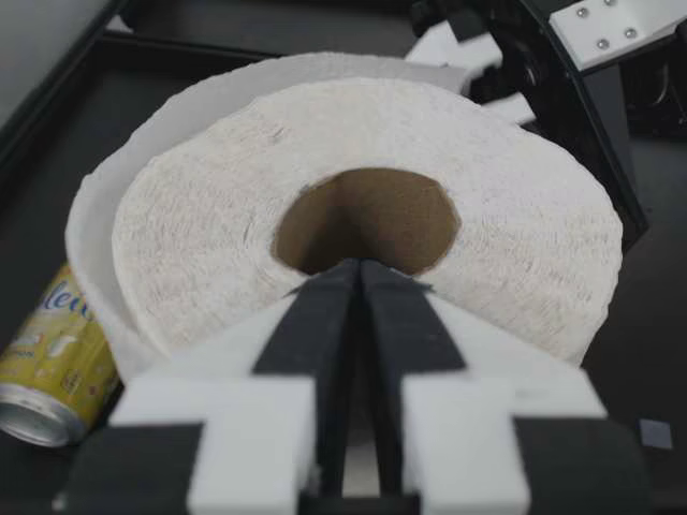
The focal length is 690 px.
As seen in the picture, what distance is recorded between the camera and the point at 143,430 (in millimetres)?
62

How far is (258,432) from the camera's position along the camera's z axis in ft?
0.20

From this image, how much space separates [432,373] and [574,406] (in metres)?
0.01

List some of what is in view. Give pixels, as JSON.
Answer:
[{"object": "can", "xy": [49, 365]}, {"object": "cardboard core", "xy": [369, 220]}]

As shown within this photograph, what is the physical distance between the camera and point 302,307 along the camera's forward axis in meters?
0.09

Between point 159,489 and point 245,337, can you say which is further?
point 245,337

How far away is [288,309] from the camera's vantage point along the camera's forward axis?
8.8 cm

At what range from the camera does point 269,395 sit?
0.07 meters

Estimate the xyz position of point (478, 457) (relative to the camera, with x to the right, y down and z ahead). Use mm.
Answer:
(10, 17, 58)

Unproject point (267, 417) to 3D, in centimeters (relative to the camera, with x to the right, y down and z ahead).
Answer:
(-0.9, 1.5, 6.3)

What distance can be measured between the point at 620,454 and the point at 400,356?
25mm

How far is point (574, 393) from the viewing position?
0.217ft

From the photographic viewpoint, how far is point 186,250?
12.2 cm

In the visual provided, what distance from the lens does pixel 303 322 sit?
3.30 inches

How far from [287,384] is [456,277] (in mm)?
58

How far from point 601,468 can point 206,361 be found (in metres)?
0.04
